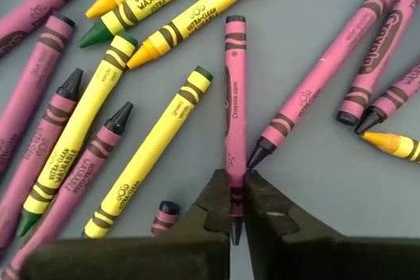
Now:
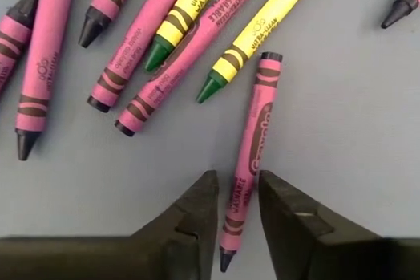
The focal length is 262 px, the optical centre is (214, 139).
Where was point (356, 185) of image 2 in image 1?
out of view
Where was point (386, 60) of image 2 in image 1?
hidden
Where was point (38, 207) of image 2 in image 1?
out of view
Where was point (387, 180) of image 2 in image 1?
out of view
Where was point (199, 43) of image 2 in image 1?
[64, 210]
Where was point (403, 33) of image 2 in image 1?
[276, 167]
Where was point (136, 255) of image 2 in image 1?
on the gripper
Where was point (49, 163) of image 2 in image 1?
out of view
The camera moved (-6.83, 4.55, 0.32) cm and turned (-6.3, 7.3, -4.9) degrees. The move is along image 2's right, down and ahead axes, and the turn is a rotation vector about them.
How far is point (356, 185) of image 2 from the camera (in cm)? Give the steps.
Same point in image 1: out of view, so can't triangulate
Depth by eye: about 11.7 cm
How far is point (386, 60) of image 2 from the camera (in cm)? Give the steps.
Same point in image 1: hidden, so can't triangulate
Depth by eye: about 10.9 cm
